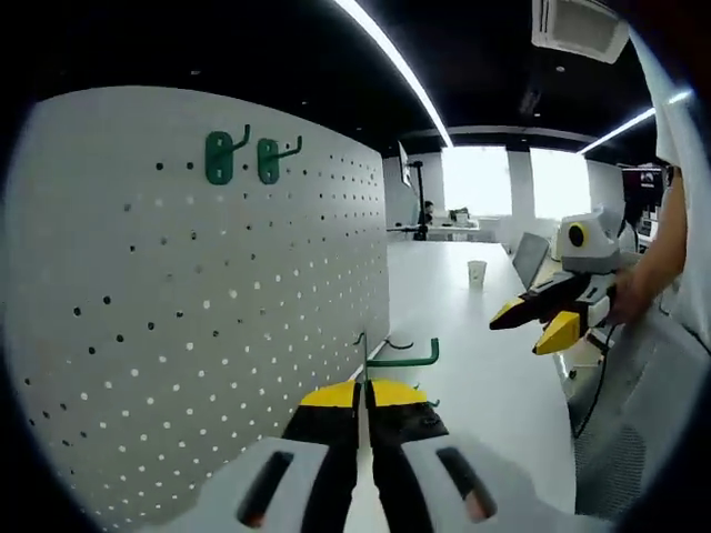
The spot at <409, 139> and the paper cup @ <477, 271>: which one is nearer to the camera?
The paper cup @ <477, 271> sits closer.
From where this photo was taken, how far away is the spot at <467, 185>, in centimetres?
Depth: 477.3 cm.
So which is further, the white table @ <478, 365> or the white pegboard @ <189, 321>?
The farther one is the white table.
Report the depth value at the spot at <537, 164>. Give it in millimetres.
I'd say 3935 mm.
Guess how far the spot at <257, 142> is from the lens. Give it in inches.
6.8 in from the camera.
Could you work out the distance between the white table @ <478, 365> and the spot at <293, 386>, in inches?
Around 12.2 in.
